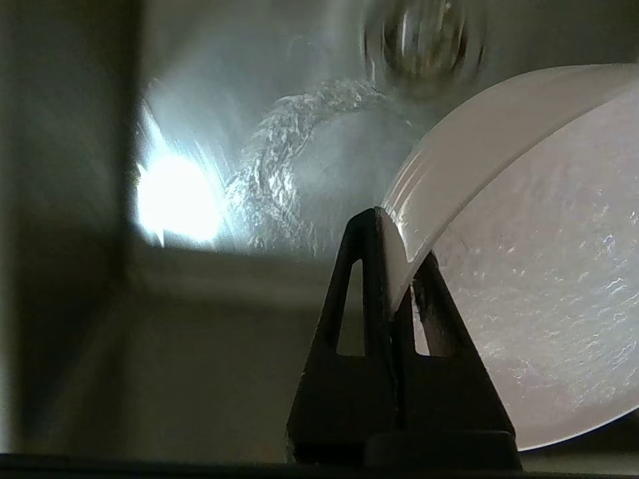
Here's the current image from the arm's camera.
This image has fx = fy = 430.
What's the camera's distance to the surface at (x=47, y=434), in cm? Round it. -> 26 cm.
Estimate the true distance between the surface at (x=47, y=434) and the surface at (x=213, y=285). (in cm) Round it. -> Around 20 cm, point to point.
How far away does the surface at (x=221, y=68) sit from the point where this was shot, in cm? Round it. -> 38 cm from the camera.
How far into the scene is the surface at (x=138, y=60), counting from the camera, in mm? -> Its depth is about 362 mm.
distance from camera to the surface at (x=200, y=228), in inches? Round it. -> Its depth is about 16 in.
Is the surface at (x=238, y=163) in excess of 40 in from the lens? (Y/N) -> N.
